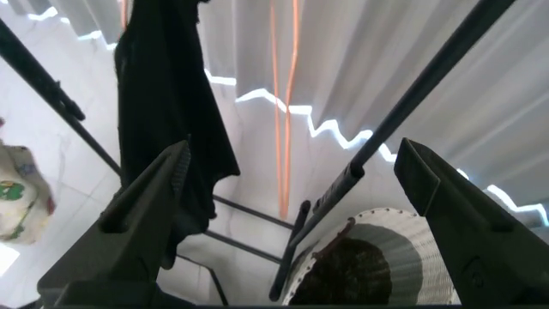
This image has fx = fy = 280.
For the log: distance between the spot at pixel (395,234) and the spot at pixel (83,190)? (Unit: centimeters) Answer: ~118.3 centimeters
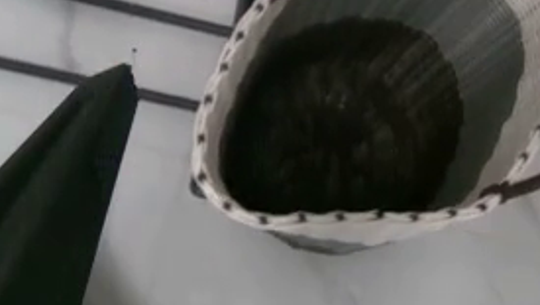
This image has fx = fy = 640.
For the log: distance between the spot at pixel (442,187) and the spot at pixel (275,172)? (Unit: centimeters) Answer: ~26.7 centimeters
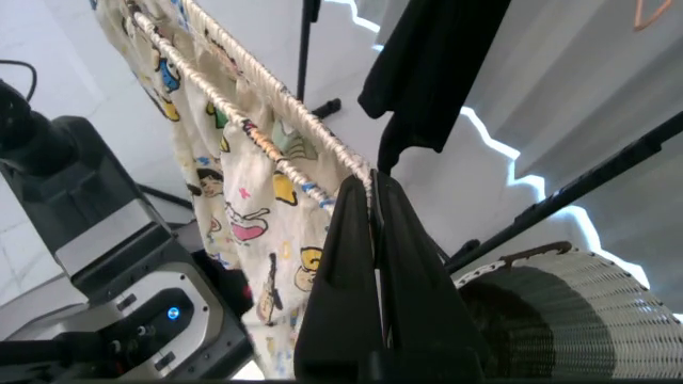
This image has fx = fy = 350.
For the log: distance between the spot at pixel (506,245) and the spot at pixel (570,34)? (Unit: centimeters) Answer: ~70.2 centimeters
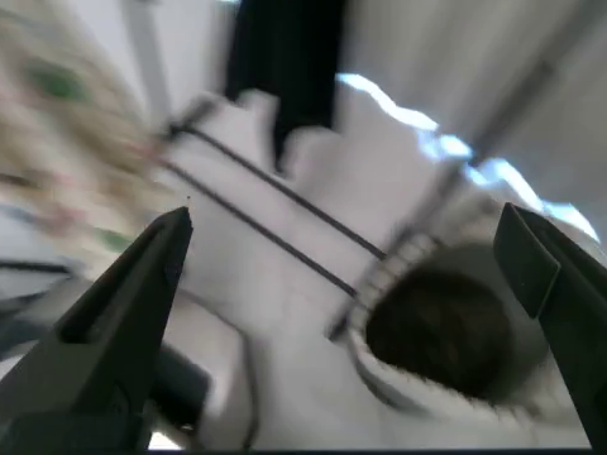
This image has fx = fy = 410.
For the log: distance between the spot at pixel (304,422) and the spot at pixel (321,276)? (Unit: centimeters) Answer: ~35.8 centimeters
